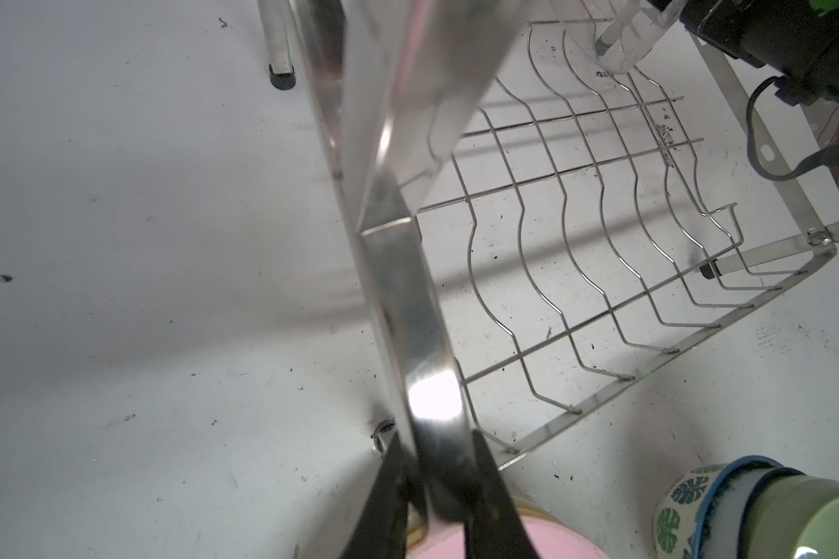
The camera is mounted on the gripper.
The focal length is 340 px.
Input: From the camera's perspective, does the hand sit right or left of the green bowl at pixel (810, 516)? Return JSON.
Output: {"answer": "left"}
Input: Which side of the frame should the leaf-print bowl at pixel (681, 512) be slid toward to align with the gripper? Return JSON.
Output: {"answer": "left"}
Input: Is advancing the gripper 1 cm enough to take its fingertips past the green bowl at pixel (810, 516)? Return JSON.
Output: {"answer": false}
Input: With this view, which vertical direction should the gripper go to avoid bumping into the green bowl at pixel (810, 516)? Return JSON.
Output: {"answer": "up"}
